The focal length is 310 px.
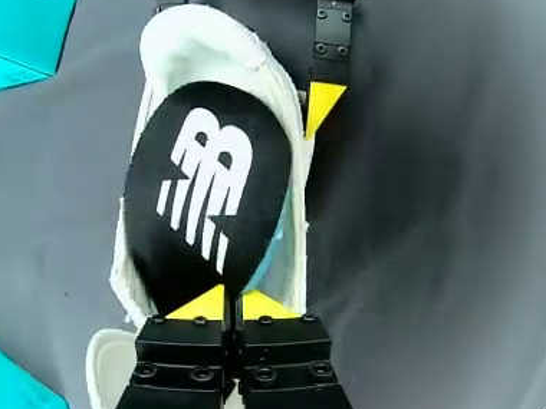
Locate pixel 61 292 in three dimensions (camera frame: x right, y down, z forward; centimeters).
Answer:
(-21.1, 9.7, 24.7)

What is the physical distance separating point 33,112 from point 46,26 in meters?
0.10

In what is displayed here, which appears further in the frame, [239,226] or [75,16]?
[75,16]

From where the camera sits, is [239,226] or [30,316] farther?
[30,316]

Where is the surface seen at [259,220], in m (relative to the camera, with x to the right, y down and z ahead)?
(-0.005, 0.006, 0.107)

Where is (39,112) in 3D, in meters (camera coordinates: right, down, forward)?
(-0.243, -0.091, 0.238)

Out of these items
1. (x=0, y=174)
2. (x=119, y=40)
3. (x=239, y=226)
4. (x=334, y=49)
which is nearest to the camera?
(x=239, y=226)

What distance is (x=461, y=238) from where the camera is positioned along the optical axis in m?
0.19

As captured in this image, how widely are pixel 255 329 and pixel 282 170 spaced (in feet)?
0.18

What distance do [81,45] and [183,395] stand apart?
31.0cm

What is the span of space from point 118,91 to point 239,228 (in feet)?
0.63

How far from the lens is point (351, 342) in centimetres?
20.4

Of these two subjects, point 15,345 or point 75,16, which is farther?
point 15,345

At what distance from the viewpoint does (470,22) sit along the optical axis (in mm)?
172

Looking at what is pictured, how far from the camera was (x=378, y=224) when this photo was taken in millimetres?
196

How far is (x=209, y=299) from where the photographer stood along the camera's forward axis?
0.10 meters

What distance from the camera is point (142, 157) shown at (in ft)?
0.38

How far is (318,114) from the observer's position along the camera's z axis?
0.536ft

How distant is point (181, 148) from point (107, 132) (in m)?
0.16

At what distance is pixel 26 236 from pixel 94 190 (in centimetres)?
12.5

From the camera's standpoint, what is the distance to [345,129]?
0.642 feet

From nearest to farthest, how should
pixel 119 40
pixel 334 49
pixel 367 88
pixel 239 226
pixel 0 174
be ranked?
pixel 239 226
pixel 334 49
pixel 367 88
pixel 119 40
pixel 0 174

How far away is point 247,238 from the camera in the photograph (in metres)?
0.11
